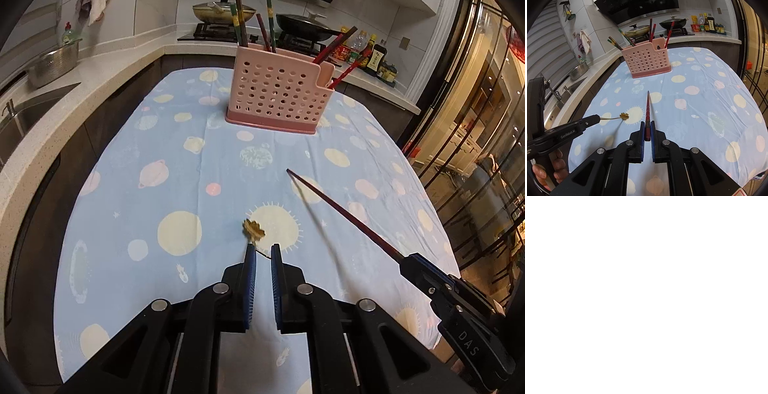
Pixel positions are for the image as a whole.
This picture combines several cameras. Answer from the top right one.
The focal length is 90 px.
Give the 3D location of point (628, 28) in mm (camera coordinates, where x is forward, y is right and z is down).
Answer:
(1053, -295, -1071)

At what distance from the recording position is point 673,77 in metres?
0.342

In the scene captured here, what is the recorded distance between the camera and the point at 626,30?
1.078 meters

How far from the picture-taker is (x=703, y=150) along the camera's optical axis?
0.145 meters

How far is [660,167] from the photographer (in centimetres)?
15.0

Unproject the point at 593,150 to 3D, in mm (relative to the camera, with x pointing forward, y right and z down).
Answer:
(215, -162, 145)

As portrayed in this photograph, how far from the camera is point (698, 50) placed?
46.7 cm

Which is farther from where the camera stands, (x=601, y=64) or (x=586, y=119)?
(x=601, y=64)

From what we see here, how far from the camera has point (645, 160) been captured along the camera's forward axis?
0.552 feet

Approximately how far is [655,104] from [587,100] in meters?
0.448

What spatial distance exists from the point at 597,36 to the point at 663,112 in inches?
38.96

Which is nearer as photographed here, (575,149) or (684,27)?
(575,149)

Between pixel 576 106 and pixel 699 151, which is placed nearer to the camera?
pixel 699 151

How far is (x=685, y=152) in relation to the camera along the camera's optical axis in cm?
6.4

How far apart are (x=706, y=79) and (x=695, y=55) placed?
252mm

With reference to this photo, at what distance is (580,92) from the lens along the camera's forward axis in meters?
0.430

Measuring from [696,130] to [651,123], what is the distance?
0.423ft
